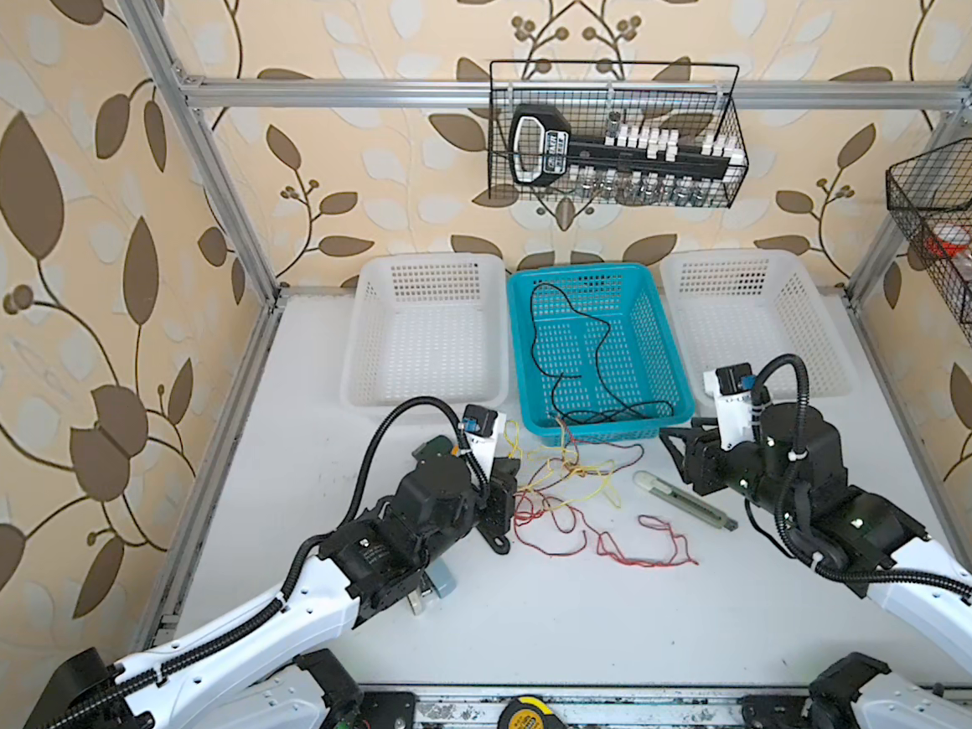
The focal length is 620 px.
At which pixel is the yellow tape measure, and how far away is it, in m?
(527, 726), 0.725 m
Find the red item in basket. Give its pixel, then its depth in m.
(952, 240), 0.819 m
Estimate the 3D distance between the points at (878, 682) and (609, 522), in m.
0.38
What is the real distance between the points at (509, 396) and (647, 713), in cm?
45.5
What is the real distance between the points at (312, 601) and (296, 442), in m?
0.53
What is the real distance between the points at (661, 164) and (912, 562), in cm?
55.3
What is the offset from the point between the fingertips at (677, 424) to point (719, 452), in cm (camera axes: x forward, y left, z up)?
-10.0, -2.2, -2.0
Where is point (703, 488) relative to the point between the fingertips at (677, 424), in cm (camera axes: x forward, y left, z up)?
-9.1, -0.7, -6.2
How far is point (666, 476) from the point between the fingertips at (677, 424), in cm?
21.0
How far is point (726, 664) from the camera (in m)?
0.80
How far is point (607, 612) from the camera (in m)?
0.85
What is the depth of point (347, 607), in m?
0.54
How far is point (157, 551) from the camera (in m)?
0.93
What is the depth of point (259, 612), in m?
0.50
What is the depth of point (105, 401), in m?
0.79
